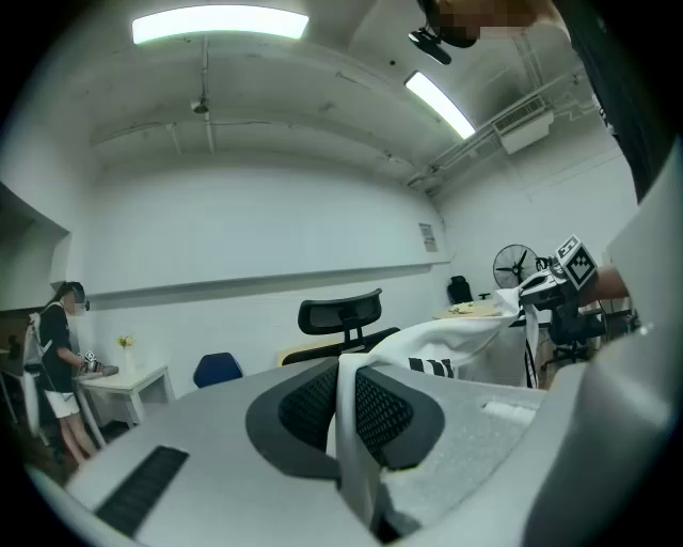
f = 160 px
### Hey, which is nearer the camera, the spot at (x=291, y=270) or the spot at (x=381, y=281)?
the spot at (x=291, y=270)

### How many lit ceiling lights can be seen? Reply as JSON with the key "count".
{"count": 2}

### Tell me how far into the scene the chair at pixel (x=339, y=317) sits, measured from the camera. [meters] A rough figure will do.
roughly 0.6 m

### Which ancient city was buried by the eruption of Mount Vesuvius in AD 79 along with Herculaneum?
Pompeii was buried by the eruption along with Herculaneum.

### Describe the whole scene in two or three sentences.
This is a wide fisheye view of a white-walled room with bright ceiling lights, seen from above a grey surface with a black mesh part and a white strap-like piece on it. A person in a dark top and white shorts stands at a small white table on the left, and another person leans in from the upper right. Office chairs and a large fan are visible in the background.

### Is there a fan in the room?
Yes, there is a large black fan on the right side of the room.

### What is the true 3D distance from the spot at (x=239, y=220) to the chair at pixel (x=339, y=317), in meters? A rough figure will do.
roughly 1.5 m

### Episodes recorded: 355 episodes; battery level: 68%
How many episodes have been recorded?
355 episodes

